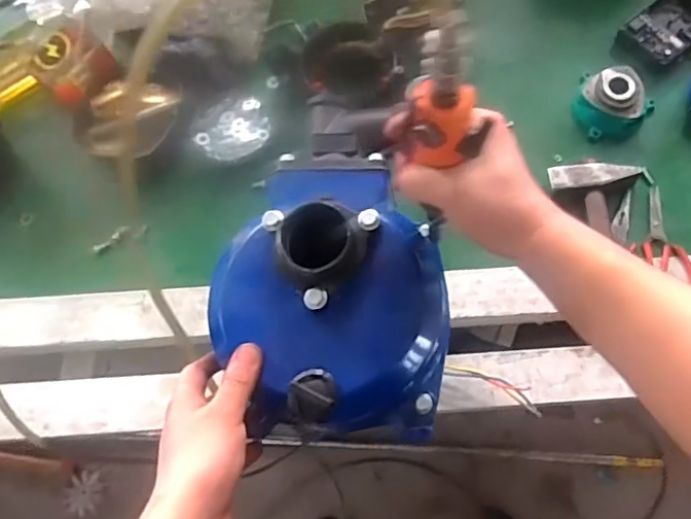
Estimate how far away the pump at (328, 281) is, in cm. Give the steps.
Edges: (332, 154), (332, 437)
True size ≈ 24.3 cm
Size in pixels = 437 − 154 = 283 px
Focal length ≈ 600 px
Depth = focal length × true size ÷ size in pixels = 600 × 24.3 ÷ 283 = 51.5 cm
